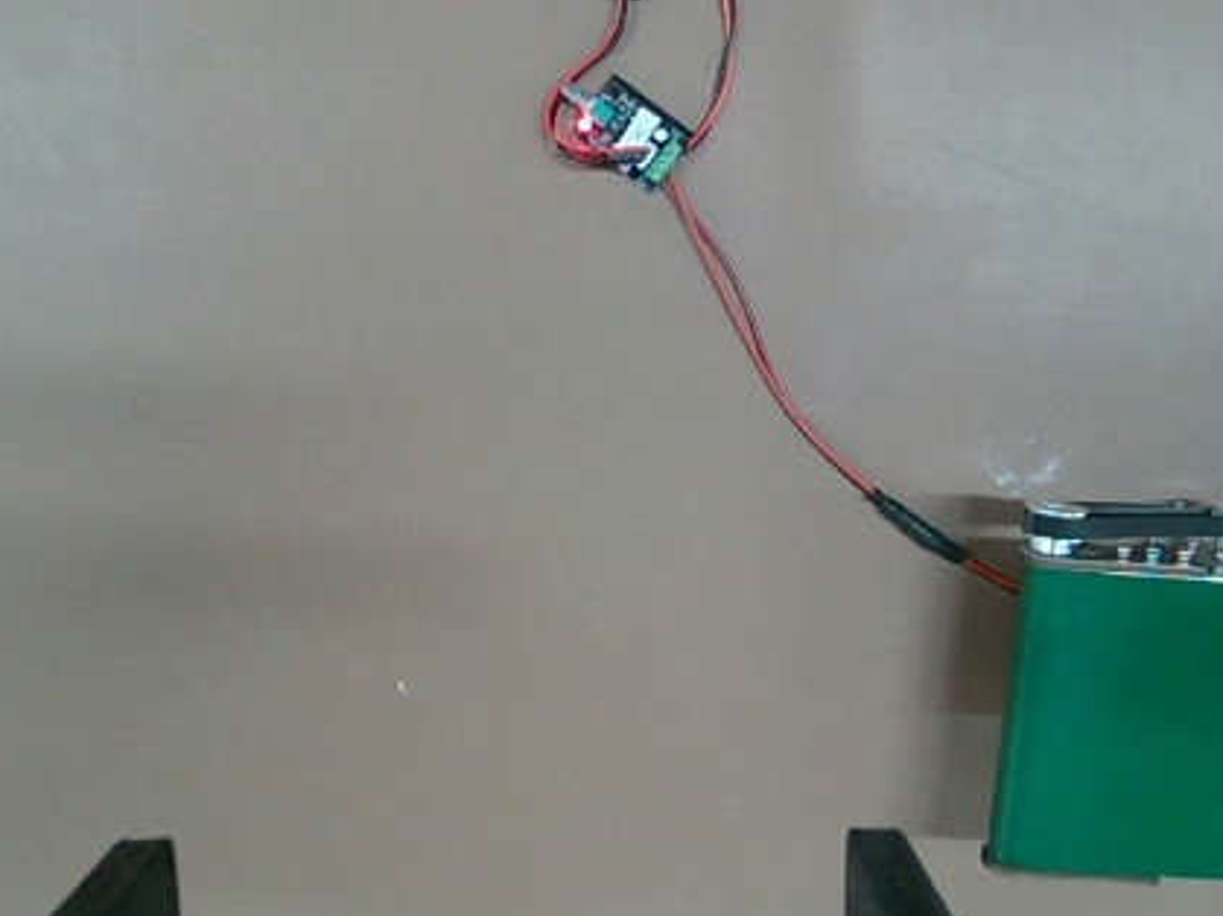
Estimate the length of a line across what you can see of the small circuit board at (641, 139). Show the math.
Physical span ≈ 4.7 cm
Edge pixels: (593, 103), (672, 163)
Span in the image = sqrt((672 - 593)^2 + (163 - 103)^2) = 99 px
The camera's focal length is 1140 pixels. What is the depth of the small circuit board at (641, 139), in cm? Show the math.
Distance from the camera = focal length * physical span / span in the image = 1140 * 4.7 / 99 = 54.1 cm
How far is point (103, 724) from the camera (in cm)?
60.3
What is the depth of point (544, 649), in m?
0.596
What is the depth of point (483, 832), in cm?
61.3
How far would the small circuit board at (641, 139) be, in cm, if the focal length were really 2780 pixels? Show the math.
Distance from the camera = focal length * physical span / span in the image = 2780 * 4.7 / 99 = 132.0 cm
